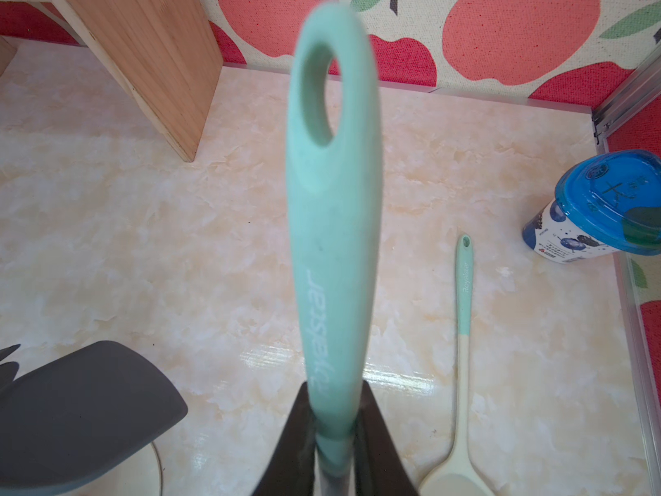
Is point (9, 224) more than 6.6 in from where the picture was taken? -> yes
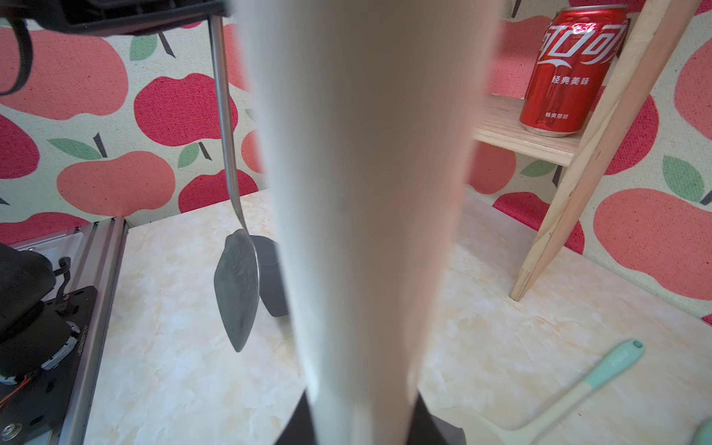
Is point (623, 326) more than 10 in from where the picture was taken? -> yes
